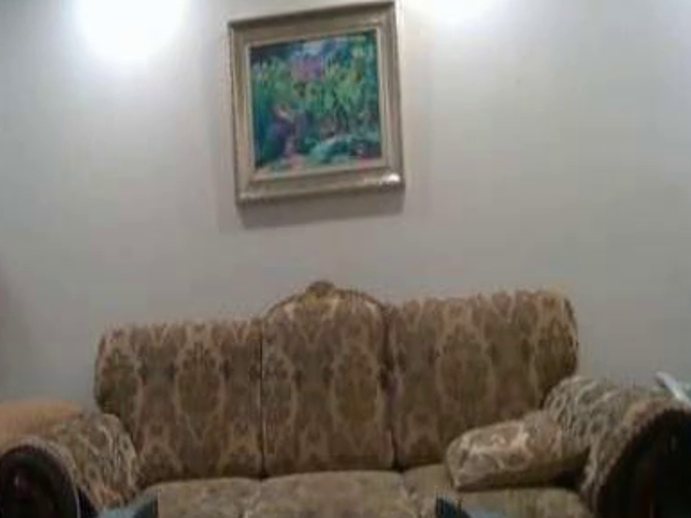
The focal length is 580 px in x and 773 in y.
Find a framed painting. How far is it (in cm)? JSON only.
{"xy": [311, 72], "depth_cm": 276.0}
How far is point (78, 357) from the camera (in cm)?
289.7
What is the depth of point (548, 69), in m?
2.64
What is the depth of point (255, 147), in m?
2.80
